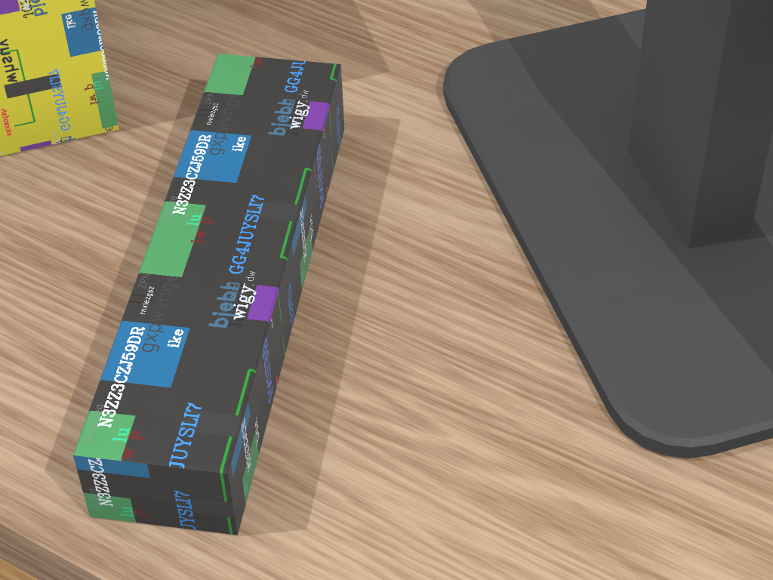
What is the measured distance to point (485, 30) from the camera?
0.68 meters

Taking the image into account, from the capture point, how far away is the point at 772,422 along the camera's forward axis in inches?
20.67

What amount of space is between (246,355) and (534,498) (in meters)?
0.10

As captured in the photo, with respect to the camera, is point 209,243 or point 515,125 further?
point 515,125

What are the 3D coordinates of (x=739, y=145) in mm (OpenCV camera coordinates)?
(122, -50, 546)

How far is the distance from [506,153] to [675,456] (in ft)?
0.49

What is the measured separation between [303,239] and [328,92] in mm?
65

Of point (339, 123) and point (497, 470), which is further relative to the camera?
point (339, 123)

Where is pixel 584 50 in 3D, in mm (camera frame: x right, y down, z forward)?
(82, -99, 656)

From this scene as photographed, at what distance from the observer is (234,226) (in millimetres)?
555

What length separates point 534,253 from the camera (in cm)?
58.0

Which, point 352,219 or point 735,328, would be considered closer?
point 735,328

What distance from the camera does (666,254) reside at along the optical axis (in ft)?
1.89

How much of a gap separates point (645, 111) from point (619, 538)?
16.8 cm

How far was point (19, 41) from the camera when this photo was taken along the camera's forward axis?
59.8 cm

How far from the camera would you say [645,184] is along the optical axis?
23.69 inches

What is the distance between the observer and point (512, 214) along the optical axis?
59.4 cm
